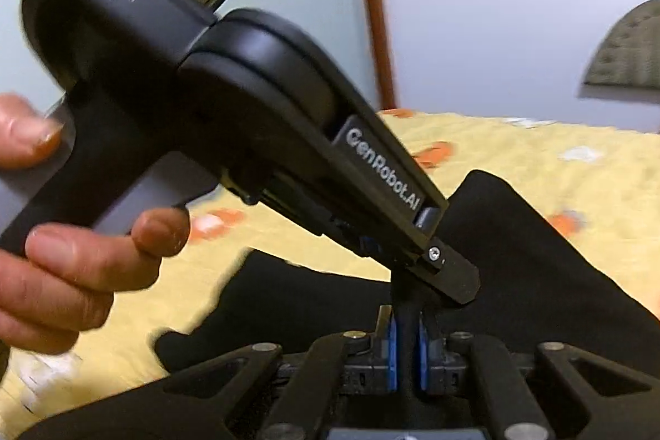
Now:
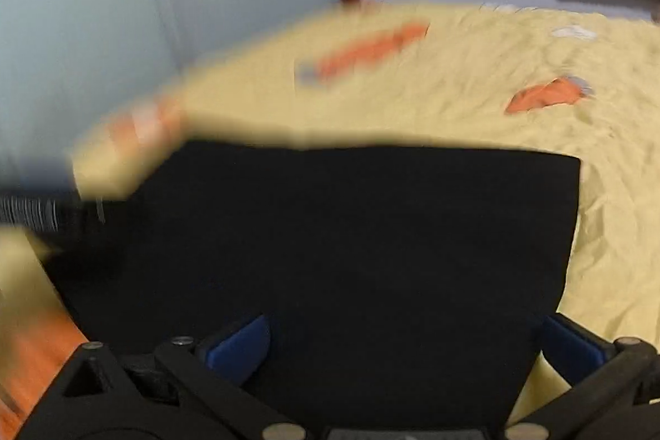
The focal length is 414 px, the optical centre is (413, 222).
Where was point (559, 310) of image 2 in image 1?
hidden
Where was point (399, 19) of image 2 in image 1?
[429, 133]
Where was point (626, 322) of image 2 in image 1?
hidden
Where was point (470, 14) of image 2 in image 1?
[492, 131]
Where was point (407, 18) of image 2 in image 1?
[436, 131]
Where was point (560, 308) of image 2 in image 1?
hidden
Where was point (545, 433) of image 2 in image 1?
on the gripper
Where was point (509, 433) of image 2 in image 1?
on the gripper
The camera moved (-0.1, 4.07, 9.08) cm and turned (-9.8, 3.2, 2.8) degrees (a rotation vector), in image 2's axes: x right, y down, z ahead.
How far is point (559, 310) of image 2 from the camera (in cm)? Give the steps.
Same point in image 1: hidden, so can't triangulate
Depth: about 18.0 cm
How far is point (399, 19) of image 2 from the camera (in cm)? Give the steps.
Same point in image 1: (429, 133)
Lens distortion: too large to triangulate
Depth: about 61.1 cm
